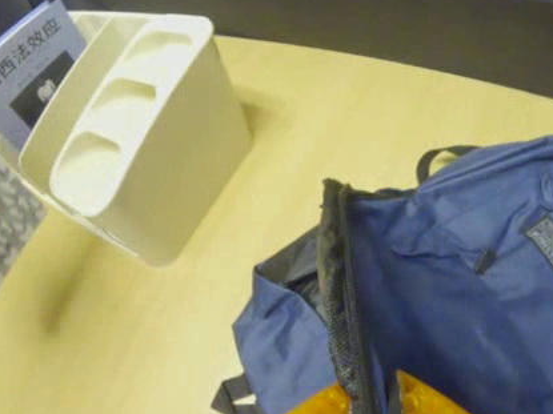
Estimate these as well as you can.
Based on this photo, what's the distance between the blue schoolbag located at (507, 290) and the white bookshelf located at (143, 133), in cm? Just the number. 35.4
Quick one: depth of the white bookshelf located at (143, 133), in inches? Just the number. 14.9
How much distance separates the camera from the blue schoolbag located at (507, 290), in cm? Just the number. 32.7
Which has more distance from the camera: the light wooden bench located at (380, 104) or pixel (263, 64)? pixel (263, 64)
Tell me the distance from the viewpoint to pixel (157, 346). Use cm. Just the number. 45.0
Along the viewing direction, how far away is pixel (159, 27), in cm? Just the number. 43.7
